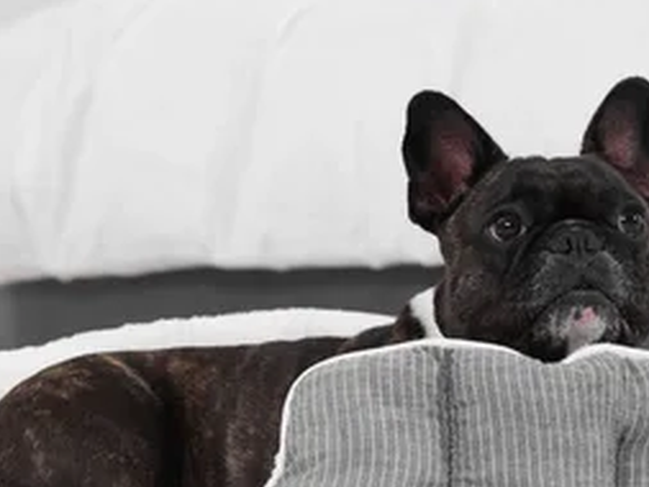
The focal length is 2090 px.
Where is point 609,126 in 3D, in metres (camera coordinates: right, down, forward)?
(0.24, -0.10, 1.74)

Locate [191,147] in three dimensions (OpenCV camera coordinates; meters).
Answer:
(-0.19, -0.14, 2.98)

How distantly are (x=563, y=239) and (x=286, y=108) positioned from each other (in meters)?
1.36

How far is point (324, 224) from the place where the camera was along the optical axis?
282 cm

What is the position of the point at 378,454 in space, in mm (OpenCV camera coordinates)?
(38, 149, 1464)

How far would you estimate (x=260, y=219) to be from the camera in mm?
2876

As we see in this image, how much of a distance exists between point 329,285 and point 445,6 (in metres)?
0.42

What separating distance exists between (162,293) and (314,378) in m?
1.57

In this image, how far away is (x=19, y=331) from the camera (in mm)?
3312

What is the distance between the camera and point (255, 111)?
297 cm

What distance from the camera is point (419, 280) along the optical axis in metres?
2.82

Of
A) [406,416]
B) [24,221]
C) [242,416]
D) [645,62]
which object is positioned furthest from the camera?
[24,221]

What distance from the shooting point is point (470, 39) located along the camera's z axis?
2853 mm

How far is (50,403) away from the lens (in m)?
1.70

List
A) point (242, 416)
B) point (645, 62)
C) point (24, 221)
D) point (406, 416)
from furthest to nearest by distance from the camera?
point (24, 221), point (645, 62), point (242, 416), point (406, 416)

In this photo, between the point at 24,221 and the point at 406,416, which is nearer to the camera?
the point at 406,416

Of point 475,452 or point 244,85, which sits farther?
point 244,85

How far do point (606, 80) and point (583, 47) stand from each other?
0.26ft

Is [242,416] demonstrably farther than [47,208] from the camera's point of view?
No

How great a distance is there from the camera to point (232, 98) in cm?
299

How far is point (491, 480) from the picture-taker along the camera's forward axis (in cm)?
148

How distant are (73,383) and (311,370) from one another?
0.28 m

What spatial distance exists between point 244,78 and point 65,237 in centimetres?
36
